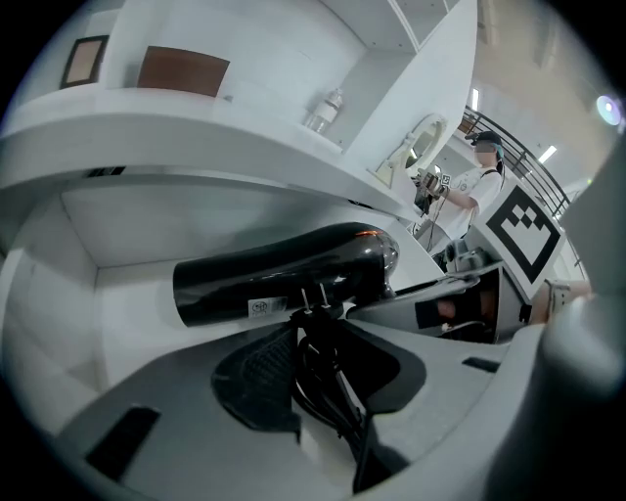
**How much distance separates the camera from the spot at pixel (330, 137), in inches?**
20.6 inches.

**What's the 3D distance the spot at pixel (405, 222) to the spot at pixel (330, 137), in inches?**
18.0 inches.

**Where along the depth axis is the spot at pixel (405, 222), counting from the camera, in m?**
0.384 meters.

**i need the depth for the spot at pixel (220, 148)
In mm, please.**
35 millimeters.

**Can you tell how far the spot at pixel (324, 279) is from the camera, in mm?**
117 millimeters.

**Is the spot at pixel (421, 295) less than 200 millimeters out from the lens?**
Yes.

